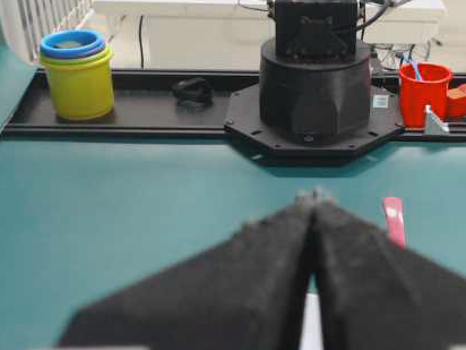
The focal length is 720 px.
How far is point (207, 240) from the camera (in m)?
0.66
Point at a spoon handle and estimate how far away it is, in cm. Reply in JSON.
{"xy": [393, 222], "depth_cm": 67.6}
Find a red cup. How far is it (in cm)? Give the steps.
Position in the image: (424, 95)
Endpoints: (399, 95), (447, 95)
Size in pixels = 447 - 399 = 48 px
Physical size ≈ 5.7 cm
Distance = focal length × physical size / size in pixels = 720 × 5.7 / 48 = 85.5 cm
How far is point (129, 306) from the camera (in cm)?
6.9
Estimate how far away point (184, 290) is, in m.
0.07
